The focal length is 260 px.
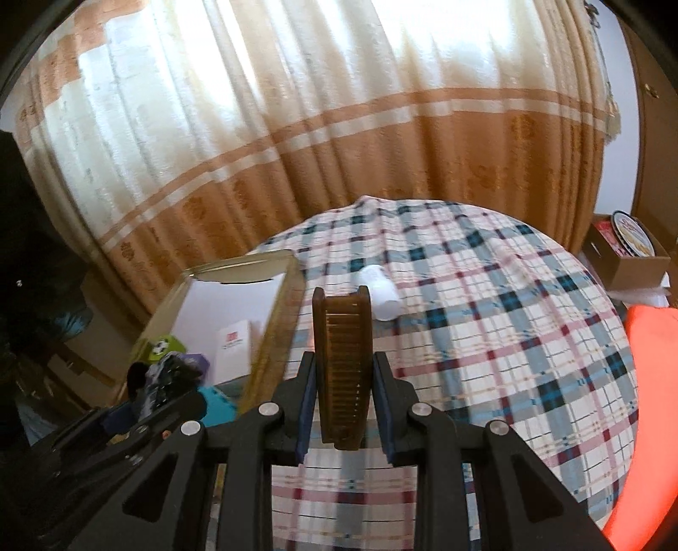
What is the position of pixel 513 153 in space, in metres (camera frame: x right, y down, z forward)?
(0.478, -0.386, 0.534)

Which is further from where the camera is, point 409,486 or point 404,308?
point 404,308

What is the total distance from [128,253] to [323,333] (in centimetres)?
104.8

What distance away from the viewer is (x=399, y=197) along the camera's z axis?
1.886 feet

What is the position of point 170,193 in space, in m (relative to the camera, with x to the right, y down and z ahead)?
(-0.490, -0.280, 0.585)

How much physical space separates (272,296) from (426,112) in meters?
0.501

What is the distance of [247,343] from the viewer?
0.796 feet

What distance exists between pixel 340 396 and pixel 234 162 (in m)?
0.650

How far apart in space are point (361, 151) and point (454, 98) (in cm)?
28.0

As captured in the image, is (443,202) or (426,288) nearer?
(426,288)

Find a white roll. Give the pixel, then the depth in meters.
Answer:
(379, 293), 0.249 meters

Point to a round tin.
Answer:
(635, 235)

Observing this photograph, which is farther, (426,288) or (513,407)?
(426,288)

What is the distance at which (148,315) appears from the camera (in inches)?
38.43

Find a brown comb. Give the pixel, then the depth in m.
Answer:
(343, 365), 0.105 m

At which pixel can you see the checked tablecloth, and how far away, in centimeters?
[487, 339], 20.8 centimeters

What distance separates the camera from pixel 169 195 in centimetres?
58.6

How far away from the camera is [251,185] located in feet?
2.032

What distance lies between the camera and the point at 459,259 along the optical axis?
0.293 meters

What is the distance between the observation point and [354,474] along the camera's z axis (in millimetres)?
160

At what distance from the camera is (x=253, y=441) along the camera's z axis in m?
0.061
